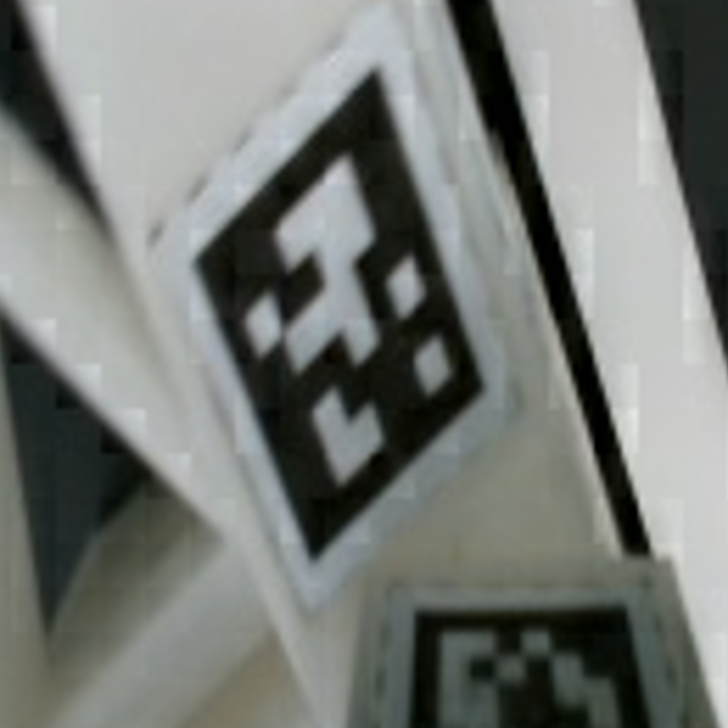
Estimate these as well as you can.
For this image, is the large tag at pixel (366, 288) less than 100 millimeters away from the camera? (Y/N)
Y
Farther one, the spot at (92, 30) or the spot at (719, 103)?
The spot at (719, 103)
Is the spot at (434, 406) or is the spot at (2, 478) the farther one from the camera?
The spot at (2, 478)
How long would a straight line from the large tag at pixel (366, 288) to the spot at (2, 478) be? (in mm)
48 millimeters
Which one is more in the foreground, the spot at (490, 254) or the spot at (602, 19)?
The spot at (490, 254)
